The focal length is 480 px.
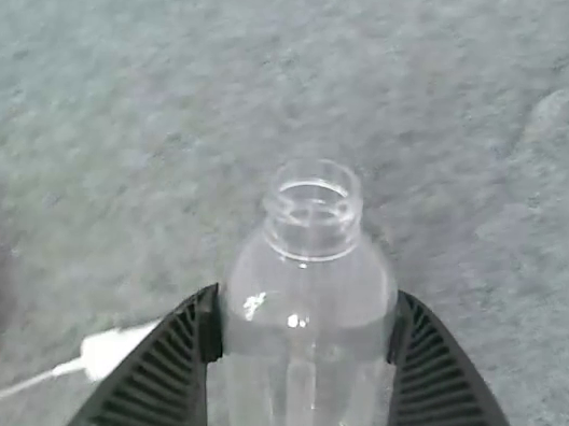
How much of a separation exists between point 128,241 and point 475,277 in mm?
209

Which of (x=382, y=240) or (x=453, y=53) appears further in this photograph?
(x=453, y=53)

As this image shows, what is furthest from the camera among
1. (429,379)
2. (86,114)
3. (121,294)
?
(86,114)

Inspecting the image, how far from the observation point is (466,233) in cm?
29.2

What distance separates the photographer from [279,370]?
4.90 inches

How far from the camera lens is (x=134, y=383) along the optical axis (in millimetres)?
96

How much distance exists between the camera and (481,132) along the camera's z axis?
0.317 metres

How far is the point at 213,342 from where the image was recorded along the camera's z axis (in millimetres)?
125

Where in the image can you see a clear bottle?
[308,280]

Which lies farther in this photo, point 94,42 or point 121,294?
point 94,42

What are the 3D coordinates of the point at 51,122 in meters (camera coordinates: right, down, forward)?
(-0.151, -0.059, 0.329)

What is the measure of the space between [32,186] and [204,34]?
153 mm

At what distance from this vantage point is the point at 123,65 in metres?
0.344

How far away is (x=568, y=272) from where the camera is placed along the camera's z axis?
0.282 meters

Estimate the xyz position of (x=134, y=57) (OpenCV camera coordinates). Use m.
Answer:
(-0.103, -0.107, 0.346)

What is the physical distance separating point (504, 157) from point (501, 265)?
7.4 centimetres

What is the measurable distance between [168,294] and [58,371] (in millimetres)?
70

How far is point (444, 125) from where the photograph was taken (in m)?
0.320
